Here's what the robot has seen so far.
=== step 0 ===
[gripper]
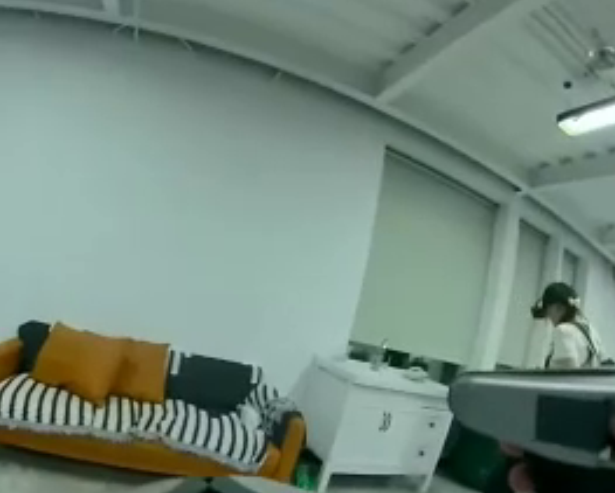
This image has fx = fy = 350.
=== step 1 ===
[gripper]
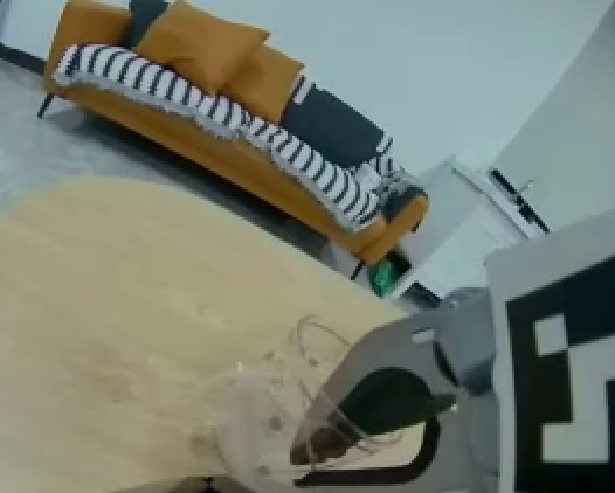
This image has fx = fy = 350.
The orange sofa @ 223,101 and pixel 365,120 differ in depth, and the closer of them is the orange sofa @ 223,101.
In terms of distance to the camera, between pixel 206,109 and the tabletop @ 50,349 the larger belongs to pixel 206,109.
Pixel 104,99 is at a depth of 113 cm.
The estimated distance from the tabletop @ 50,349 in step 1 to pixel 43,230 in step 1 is 12 cm.
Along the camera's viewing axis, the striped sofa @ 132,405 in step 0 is 145 cm out.
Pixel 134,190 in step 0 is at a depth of 188 cm.
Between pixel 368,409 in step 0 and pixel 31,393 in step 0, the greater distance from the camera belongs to pixel 368,409 in step 0.
